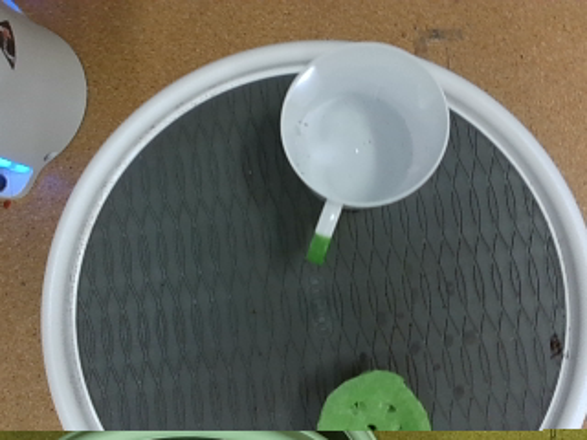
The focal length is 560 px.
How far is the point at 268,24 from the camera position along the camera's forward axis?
51.5 cm

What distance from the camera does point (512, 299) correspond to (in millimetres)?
312

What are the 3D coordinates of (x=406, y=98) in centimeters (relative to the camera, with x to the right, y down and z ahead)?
(5.1, -6.0, 27.6)

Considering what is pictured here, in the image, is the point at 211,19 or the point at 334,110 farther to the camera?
the point at 211,19

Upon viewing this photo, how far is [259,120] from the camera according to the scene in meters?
0.33

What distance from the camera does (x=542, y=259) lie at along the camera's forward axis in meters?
0.31

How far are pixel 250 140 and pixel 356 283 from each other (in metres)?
0.10

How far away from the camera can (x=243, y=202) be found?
0.32 m

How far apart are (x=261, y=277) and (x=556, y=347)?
0.17 m

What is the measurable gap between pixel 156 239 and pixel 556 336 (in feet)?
0.75

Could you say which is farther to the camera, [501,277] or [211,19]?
[211,19]

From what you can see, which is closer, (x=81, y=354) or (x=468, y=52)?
(x=81, y=354)

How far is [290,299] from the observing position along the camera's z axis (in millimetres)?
316

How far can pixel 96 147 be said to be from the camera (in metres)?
0.51

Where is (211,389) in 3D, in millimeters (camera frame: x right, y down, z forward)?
(-50, 94, 311)

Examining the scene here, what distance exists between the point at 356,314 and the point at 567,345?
4.52 inches

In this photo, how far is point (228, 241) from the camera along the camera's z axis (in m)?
0.32

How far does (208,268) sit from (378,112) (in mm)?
129

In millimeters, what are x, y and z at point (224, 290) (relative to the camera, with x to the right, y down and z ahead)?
(-44, 40, 317)

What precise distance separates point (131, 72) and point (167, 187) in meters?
0.24

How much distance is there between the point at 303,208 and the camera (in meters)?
0.32
